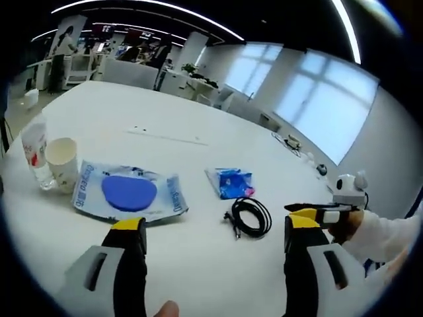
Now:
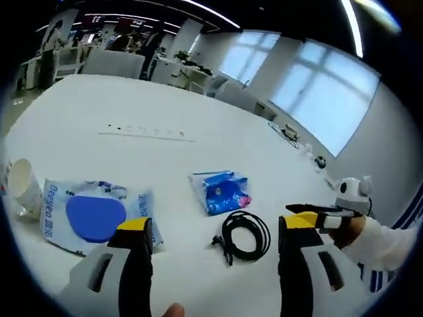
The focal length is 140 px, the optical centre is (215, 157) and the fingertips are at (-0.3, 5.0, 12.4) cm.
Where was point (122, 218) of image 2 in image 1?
[154, 193]
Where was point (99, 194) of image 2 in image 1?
[133, 175]
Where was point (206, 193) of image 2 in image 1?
[219, 181]
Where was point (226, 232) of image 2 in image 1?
[235, 212]
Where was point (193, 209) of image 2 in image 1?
[209, 193]
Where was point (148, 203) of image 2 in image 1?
[175, 184]
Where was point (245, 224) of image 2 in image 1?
[250, 209]
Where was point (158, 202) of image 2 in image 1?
[183, 184]
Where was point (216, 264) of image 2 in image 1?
[227, 235]
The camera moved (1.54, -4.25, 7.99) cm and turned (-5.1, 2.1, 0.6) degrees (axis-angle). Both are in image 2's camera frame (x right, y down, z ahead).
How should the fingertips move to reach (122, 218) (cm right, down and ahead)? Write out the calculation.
Match in image 1: (154, 193)
Lens distortion: too large to triangulate
Estimated depth ~ 16.1 cm
Right of the camera ~ -13.9 cm
Down from the camera ~ 9.2 cm
From the fingertips = (right, down, depth) - fingertips = (-13.9, 9.2, 16.1) - (-0.3, 5.0, 12.4) = (-13.6, 4.2, 3.7) cm
Is that point where the fingertips would close? no
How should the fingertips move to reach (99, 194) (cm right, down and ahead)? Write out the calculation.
Match in image 1: (133, 175)
Lens distortion: too large to triangulate
Estimated depth ~ 16.4 cm
Right of the camera ~ -19.0 cm
Down from the camera ~ 6.1 cm
From the fingertips = (right, down, depth) - fingertips = (-19.0, 6.1, 16.4) - (-0.3, 5.0, 12.4) = (-18.7, 1.1, 4.0) cm
Is that point where the fingertips would close? no
